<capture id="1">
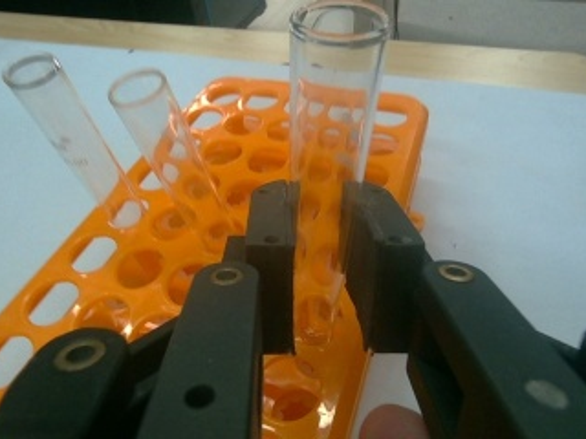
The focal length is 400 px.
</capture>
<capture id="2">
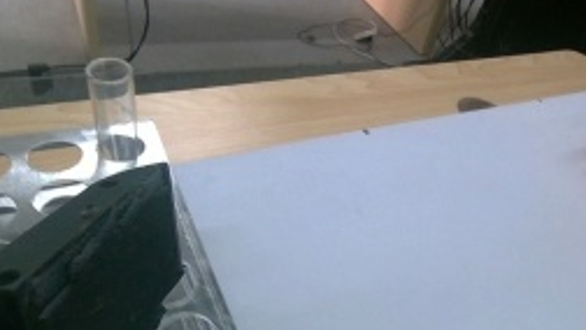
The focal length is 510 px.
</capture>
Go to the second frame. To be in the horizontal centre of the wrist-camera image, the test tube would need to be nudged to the right.
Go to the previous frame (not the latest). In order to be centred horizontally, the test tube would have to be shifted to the right.
